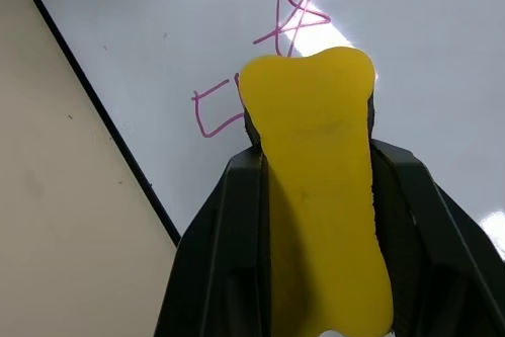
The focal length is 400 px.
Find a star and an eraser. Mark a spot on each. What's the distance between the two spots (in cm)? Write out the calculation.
Star: at (293, 20), depth ≈ 18.8 cm
Eraser: at (319, 182), depth ≈ 8.5 cm
Gap across the image ≈ 6.0 cm
Depth gap = 18.8 − 8.5 = 10.3 cm
Distance = √(gap across the image² + depth gap²) = √(6.0² + 10.3²) = 11.9 cm
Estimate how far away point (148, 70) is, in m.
0.203
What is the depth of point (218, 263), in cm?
6.2
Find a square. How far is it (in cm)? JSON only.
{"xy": [218, 109], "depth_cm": 18.9}
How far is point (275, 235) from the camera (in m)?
0.084
